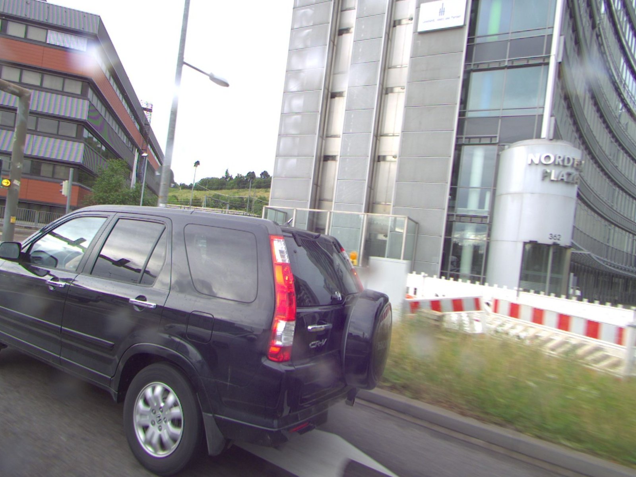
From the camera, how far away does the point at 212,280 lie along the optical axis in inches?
96.1

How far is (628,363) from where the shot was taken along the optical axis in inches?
192

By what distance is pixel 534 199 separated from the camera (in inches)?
653

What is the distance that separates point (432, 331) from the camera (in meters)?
6.61

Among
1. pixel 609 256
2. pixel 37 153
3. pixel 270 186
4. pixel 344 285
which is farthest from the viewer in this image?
pixel 609 256

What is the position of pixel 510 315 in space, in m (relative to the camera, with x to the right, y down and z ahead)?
(3.44, 1.34, 7.23)

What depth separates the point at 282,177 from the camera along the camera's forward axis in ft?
70.8

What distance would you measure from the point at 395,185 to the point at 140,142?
58217 mm

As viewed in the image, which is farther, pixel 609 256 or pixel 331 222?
pixel 609 256

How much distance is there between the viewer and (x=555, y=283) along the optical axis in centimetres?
1803

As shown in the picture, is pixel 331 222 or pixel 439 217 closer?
pixel 439 217

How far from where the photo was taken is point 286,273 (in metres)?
2.36

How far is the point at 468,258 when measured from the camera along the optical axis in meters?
19.0

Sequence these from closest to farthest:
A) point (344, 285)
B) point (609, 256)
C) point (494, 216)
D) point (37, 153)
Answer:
point (344, 285) < point (494, 216) < point (37, 153) < point (609, 256)

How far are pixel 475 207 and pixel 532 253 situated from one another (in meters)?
5.56

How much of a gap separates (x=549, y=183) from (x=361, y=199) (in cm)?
789

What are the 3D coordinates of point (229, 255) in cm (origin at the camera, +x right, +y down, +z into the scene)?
(-96, 18, 416)

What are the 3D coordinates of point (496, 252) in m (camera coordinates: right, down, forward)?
(7.71, 0.58, 17.55)

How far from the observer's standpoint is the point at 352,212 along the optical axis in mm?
19909

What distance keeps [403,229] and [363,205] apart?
89.2 inches

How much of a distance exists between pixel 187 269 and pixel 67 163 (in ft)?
134

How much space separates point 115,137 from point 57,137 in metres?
12.2
